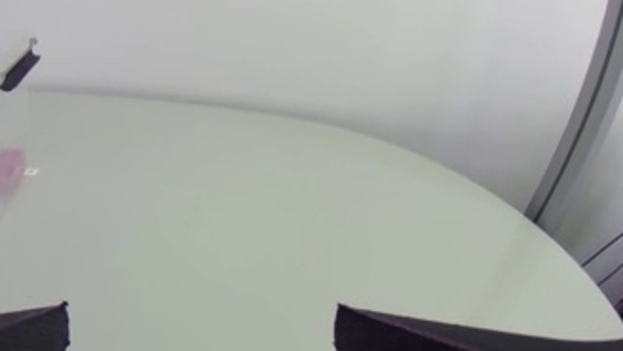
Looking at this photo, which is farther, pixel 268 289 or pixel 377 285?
pixel 377 285

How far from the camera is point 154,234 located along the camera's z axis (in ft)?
1.372

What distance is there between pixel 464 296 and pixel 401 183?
0.226 meters

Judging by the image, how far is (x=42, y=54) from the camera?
2.070 feet

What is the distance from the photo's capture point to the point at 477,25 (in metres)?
0.721

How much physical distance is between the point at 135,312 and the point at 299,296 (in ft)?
0.496

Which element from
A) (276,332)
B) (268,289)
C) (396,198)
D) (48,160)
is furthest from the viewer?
(396,198)

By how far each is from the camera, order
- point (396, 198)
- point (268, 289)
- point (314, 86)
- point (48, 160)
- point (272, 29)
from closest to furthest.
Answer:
point (268, 289) → point (48, 160) → point (396, 198) → point (272, 29) → point (314, 86)

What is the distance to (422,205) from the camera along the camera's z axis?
60.2cm

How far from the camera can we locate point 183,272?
0.385 metres

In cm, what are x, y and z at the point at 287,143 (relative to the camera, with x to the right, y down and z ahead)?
(-3.6, -4.9, 66.1)

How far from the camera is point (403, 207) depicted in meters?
0.581

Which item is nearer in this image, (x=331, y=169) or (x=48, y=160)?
(x=48, y=160)

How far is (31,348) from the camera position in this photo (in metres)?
0.067

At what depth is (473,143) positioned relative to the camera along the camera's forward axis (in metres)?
0.852

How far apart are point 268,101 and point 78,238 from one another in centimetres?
44.4

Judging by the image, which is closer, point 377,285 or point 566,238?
point 377,285

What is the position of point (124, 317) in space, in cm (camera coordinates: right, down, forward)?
(-15.2, 11.9, 32.0)

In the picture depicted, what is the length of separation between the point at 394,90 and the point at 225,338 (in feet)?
1.862

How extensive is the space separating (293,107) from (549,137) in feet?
1.917

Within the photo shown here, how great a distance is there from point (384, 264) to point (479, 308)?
123mm

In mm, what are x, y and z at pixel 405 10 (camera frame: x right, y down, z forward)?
(171, -279, 693)

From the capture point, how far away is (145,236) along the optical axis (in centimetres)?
41.2
